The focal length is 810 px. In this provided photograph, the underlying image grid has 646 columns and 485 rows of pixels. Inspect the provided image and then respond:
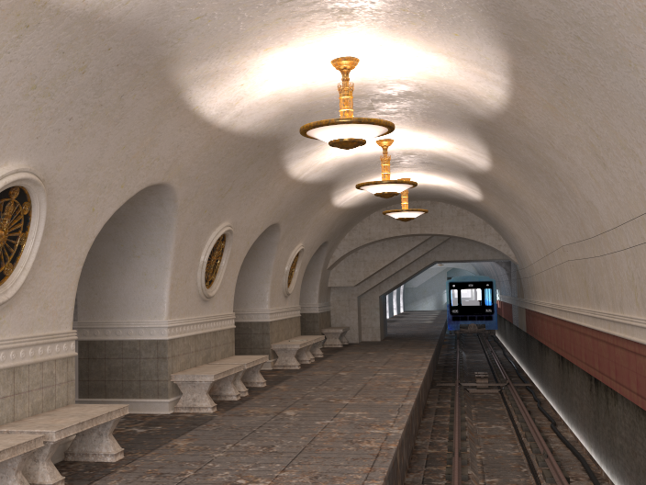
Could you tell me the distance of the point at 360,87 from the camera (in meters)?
9.88

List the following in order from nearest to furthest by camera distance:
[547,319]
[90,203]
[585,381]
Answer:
[90,203] → [585,381] → [547,319]

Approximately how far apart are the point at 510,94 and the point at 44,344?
518 cm

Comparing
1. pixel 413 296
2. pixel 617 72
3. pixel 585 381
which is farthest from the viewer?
pixel 413 296

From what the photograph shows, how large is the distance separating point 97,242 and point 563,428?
30.4 ft

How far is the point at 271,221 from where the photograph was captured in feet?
48.5

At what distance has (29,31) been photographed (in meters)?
5.42

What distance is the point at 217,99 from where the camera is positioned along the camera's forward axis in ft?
28.2

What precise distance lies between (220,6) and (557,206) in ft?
21.3

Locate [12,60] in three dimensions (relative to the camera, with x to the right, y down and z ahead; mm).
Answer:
(-2157, -1266, 5514)

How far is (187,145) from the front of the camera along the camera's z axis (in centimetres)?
913

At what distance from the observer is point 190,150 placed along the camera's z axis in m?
9.30

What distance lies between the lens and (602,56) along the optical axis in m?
5.69

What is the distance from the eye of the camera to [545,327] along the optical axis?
17848mm

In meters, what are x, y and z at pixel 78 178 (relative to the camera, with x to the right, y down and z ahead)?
(-2.27, -0.59, 7.41)

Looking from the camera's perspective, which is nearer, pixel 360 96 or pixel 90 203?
pixel 90 203

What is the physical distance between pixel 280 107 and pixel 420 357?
10279mm

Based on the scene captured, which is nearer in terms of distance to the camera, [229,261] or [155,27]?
[155,27]

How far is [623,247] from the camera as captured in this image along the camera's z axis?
860cm

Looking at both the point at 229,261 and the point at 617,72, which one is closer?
the point at 617,72

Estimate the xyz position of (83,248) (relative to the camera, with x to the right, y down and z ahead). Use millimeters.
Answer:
(-2415, 60, 8060)

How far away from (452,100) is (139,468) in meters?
5.56

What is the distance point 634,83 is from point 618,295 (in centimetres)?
441
